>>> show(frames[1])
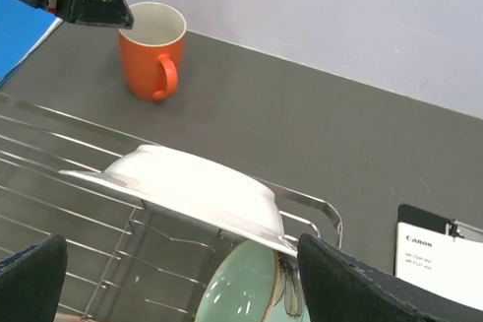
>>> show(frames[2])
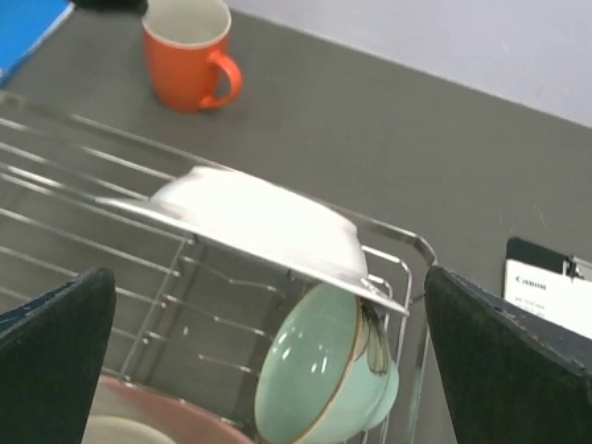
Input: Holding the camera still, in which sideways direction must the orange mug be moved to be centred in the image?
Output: right
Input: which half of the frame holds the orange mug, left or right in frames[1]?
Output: left
